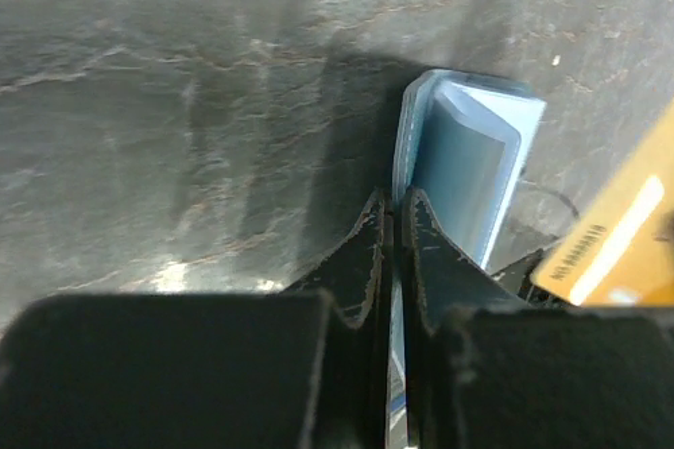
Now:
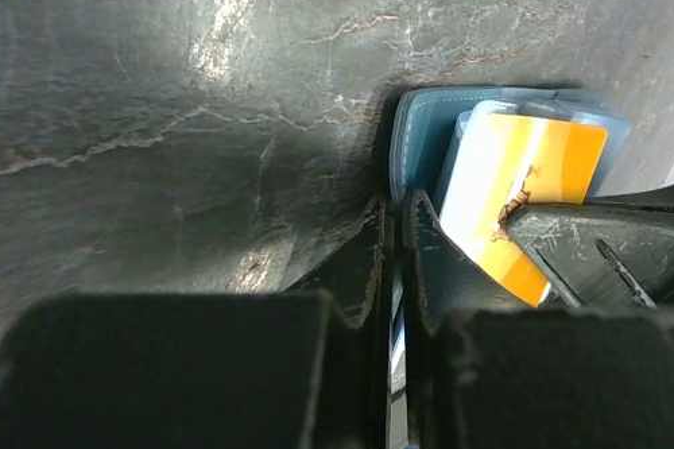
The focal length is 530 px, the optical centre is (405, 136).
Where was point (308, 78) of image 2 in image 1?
[218, 23]
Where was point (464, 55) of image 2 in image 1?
[383, 4]
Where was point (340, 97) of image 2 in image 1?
[256, 41]
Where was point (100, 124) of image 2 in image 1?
[24, 59]
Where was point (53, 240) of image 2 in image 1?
out of view
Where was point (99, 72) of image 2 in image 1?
[15, 13]
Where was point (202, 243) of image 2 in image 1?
[140, 172]
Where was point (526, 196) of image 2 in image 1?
hidden
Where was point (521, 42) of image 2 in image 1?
out of view
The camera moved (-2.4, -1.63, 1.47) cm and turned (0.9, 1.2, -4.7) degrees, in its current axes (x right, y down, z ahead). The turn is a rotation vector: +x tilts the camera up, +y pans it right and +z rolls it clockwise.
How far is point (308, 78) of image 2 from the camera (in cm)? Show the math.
Match in image 1: (218, 23)
Lens distortion: small
With the camera's turn undone = (218, 23) rotated by (-0.9, -1.2, 4.7) degrees = (216, 15)
Parallax in x = 216 - 308 = -92 px
Pixels from centre = 216 - 405 = -189 px
Depth = (focal length × move right - pixels from centre × move ahead) / parallax = (530 × (-2.4) - (-189) × 1.47) / (-92) = (-1272 - (-277.83)) / (-92) = -994.17 / (-92) = 10.8 cm
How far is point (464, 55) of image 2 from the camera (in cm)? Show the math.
Match in image 1: (383, 4)
Lens distortion: small
With the camera's turn undone = (383, 4) rotated by (-0.9, -1.2, 4.7) degrees = (383, 11)
Parallax in x = 383 - 464 = -81 px
Pixels from centre = 383 - 405 = -22 px
Depth = (focal length × move right - pixels from centre × move ahead) / parallax = (530 × (-2.4) - (-22) × 1.47) / (-81) = (-1272 - (-32.34)) / (-81) = -1239.66 / (-81) = 15.3 cm
